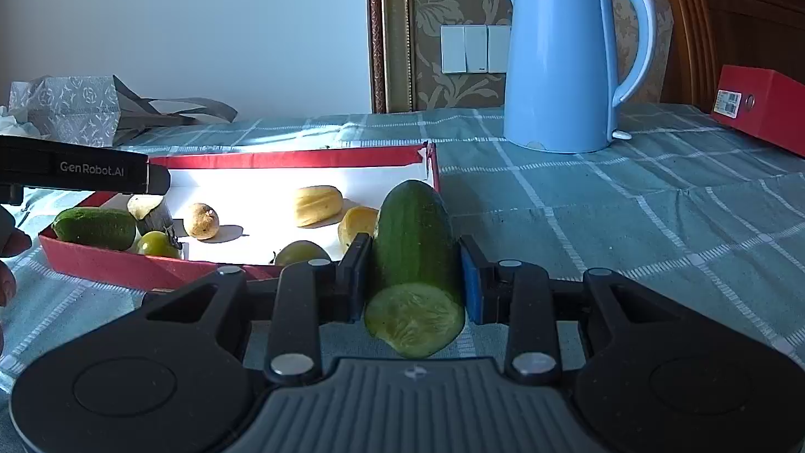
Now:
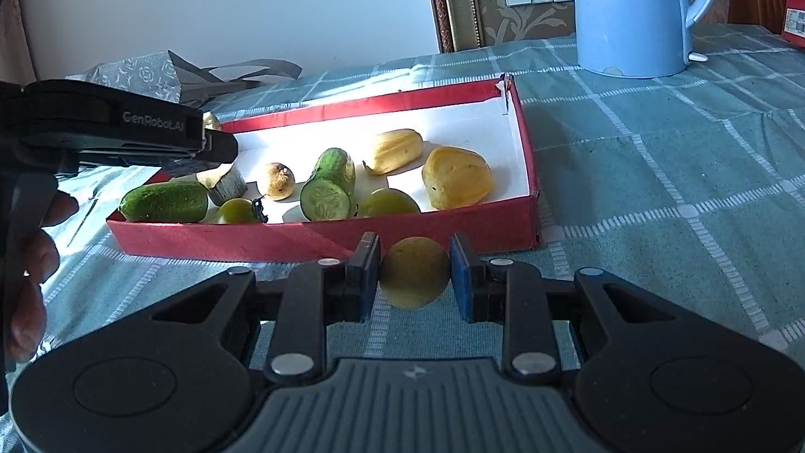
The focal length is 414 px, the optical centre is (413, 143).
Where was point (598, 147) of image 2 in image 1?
[510, 218]
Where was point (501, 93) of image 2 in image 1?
[422, 159]
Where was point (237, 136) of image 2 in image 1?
[170, 171]
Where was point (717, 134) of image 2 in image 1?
[629, 210]
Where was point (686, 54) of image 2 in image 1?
[610, 132]
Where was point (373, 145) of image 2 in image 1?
[295, 197]
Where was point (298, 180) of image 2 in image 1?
[222, 223]
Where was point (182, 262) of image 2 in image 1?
[106, 286]
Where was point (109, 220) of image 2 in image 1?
[41, 235]
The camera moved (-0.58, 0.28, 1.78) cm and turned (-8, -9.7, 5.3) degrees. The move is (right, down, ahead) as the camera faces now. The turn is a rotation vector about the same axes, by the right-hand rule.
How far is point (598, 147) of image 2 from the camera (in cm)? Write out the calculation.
Match in image 1: (510, 218)
Lens distortion: too large to triangulate
Depth by eye ≈ 29.6 cm
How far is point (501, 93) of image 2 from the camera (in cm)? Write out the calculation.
Match in image 1: (422, 159)
Lens distortion: small
Without the rotation = (422, 159) rotated by (8, 9.7, -5.3) degrees = (492, 97)
Parallax in x = 492 − 501 = -9 px, too small to triangulate
Depth by eye ≈ 36.8 cm
